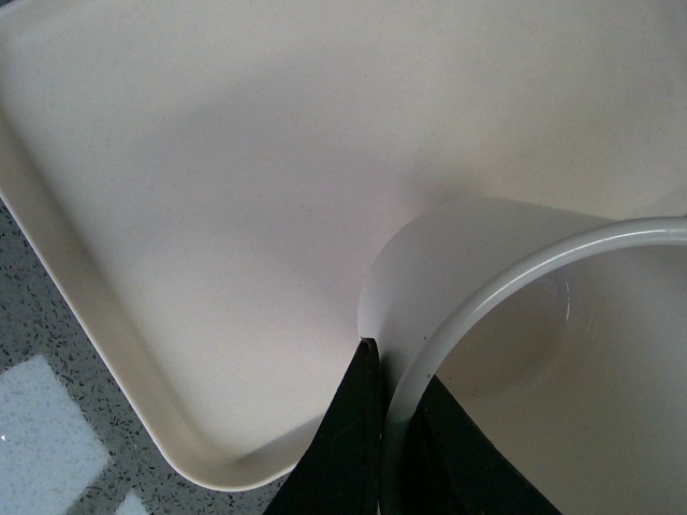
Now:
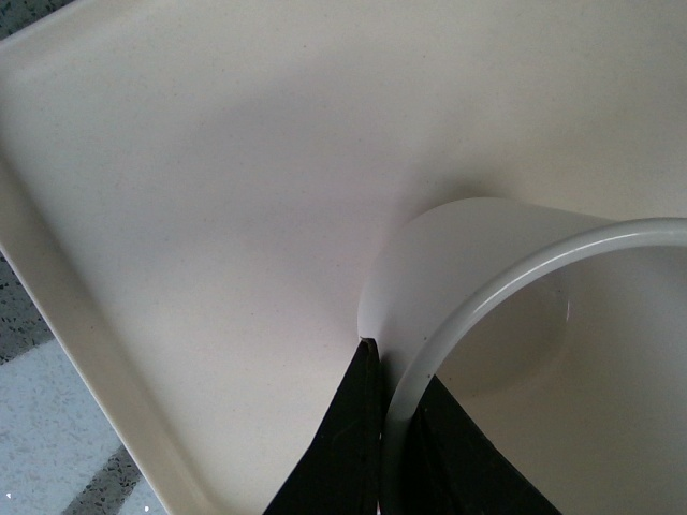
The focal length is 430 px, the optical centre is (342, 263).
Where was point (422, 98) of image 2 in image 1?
[380, 59]
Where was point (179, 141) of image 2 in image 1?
[165, 98]
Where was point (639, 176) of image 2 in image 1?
[571, 127]
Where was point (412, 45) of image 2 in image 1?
[370, 14]
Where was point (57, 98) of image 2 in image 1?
[52, 60]
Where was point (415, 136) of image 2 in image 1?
[375, 93]
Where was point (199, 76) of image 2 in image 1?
[182, 41]
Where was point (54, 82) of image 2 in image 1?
[49, 46]
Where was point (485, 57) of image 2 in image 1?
[434, 24]
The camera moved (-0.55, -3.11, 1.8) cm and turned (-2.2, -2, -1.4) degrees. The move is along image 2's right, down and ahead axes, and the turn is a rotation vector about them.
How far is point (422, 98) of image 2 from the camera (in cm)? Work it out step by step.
Match in image 1: (380, 59)
Lens distortion: small
Without the rotation = (380, 59) rotated by (2.2, 2, 1.4) degrees = (401, 39)
Shift in y = 39 - 98 = -59 px
Pixels from centre = 39 - 263 = -224 px
Depth = (focal length · move down - pixels from centre · move ahead) / shift = (430 · (-3.11) - (-224) · 1.8) / (-59) = (-1337.3 - (-403.2)) / (-59) = -934.1 / (-59) = 15.8 cm
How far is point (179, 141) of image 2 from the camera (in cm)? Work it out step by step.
Match in image 1: (165, 98)
Lens distortion: small
Without the rotation = (165, 98) rotated by (2.2, 2, 1.4) degrees = (184, 77)
Shift in y = 77 - 141 = -64 px
Pixels from centre = 77 - 263 = -186 px
Depth = (focal length · move down - pixels from centre · move ahead) / shift = (430 · (-3.11) - (-186) · 1.8) / (-64) = (-1337.3 - (-334.8)) / (-64) = -1002.5 / (-64) = 15.7 cm
